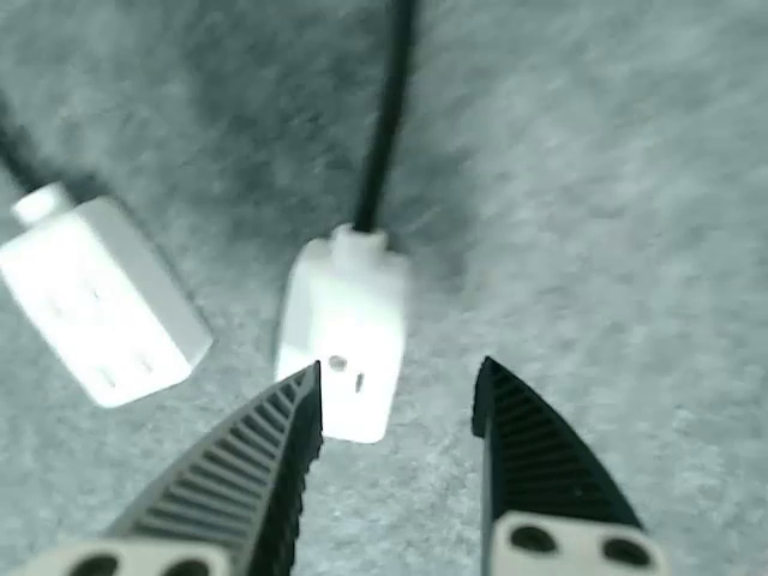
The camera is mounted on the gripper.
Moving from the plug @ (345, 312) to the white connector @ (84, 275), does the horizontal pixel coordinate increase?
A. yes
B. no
B.
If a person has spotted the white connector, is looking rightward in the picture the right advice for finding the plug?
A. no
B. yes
B.
